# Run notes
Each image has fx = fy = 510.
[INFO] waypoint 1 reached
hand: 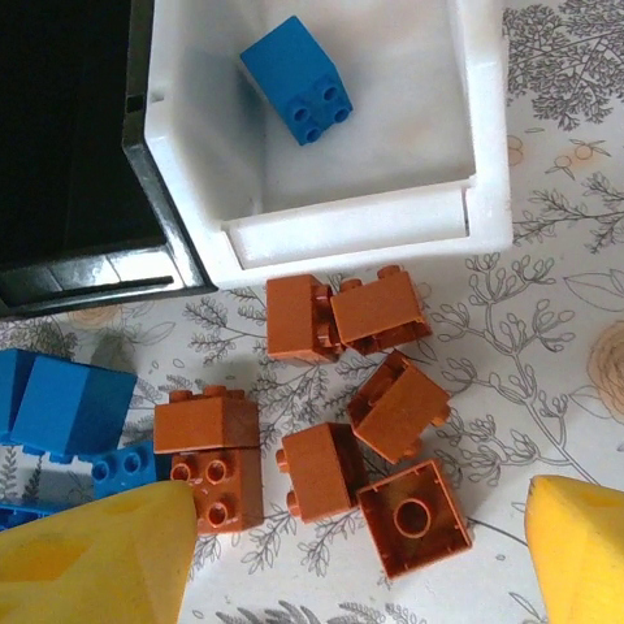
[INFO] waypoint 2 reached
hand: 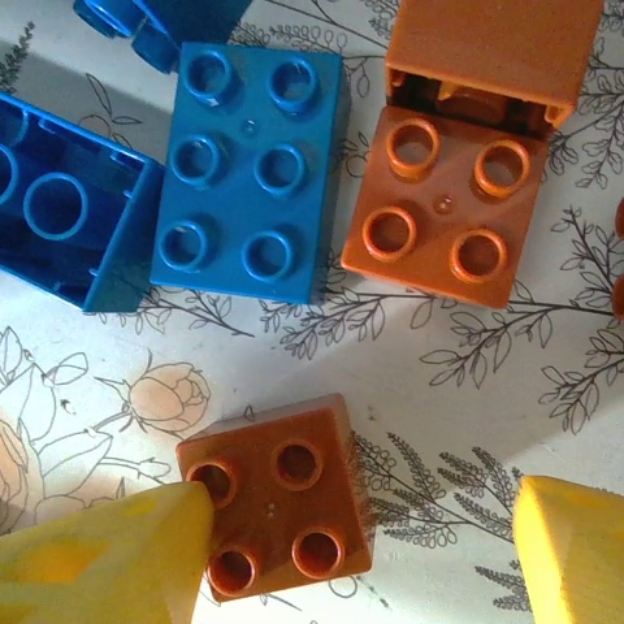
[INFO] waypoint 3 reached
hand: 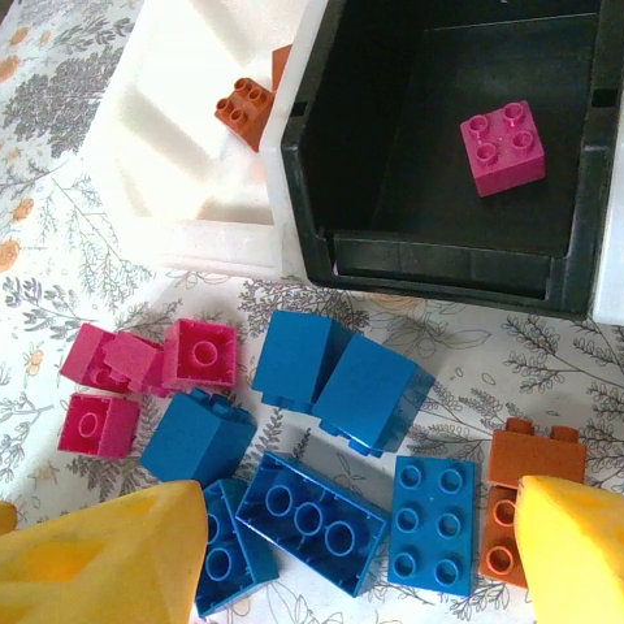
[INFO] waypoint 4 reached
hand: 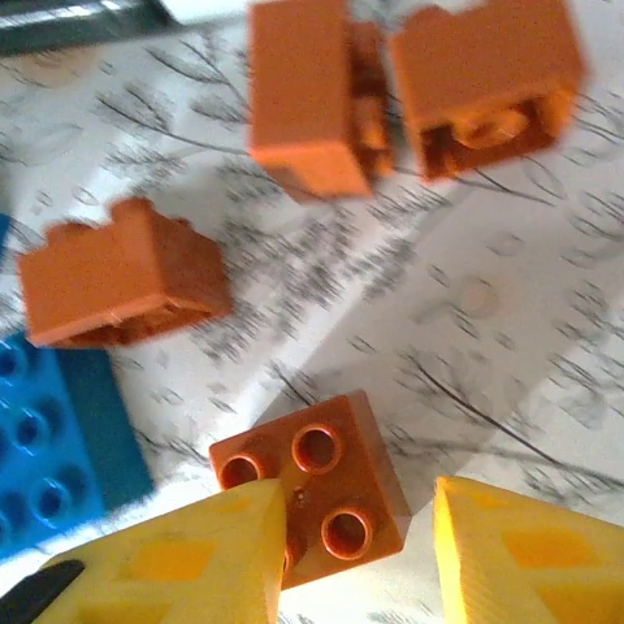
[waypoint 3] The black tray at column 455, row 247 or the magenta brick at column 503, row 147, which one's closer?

The black tray, by the look of it.

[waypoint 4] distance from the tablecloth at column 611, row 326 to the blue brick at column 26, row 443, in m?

About 0.129 m, straight-line.

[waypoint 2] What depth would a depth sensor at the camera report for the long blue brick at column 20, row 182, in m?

The long blue brick at column 20, row 182 sits about 0.098 m away.

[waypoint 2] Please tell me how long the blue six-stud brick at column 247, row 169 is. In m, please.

Best guess, 0.046 m.

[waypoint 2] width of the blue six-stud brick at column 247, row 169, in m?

It's about 0.030 m across.

